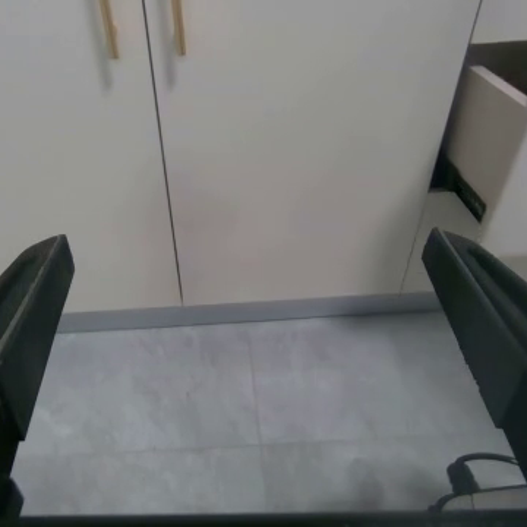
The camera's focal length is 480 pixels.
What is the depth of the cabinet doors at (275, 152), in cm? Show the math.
Actual span ≈ 40.7 cm
Edges: (164, 152), (436, 152)
Span in pixels = 436 − 164 = 272 px
Depth = focal length × actual span ÷ span in pixels = 480 × 40.7 ÷ 272 = 71.8 cm
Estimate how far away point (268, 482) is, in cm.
75.3
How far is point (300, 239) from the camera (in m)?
0.81
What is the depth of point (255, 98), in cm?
63.9
